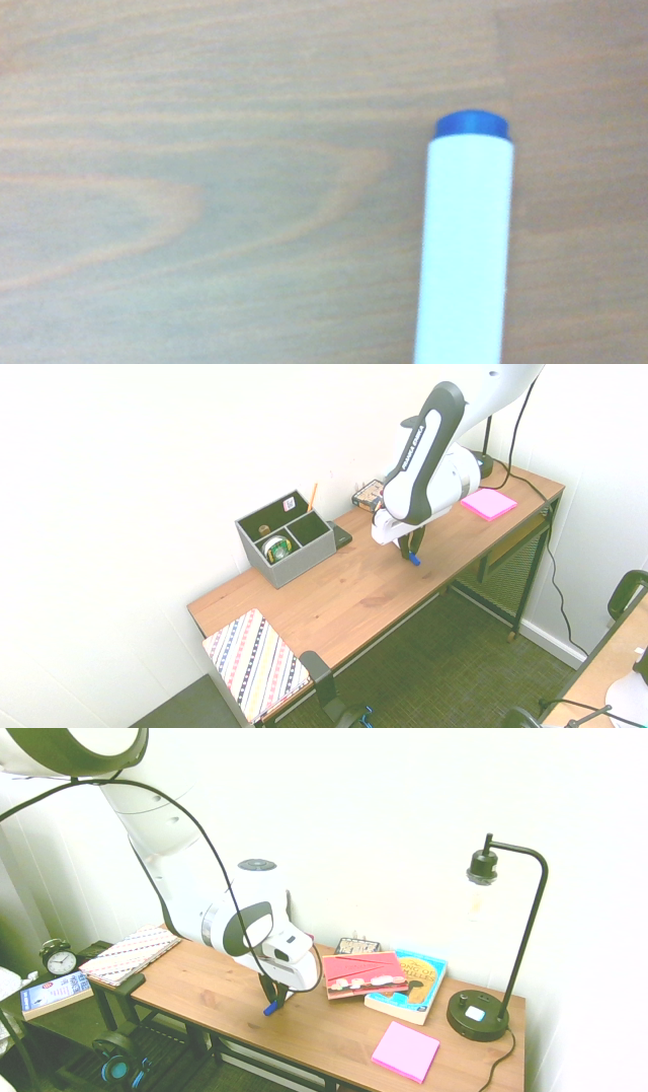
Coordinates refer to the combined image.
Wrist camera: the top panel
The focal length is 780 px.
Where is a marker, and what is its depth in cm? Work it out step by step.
Location: (461, 338)
Edges: (416, 338), (500, 345)
Span in pixels = √((500 − 416)² + (345 − 338)²) = 84 px
Actual span ≈ 1.6 cm
Depth = focal length × actual span / span in pixels = 780 × 1.6 / 84 = 14.9 cm
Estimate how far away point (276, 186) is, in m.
0.16
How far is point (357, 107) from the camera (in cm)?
16.8
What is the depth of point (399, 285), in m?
0.16
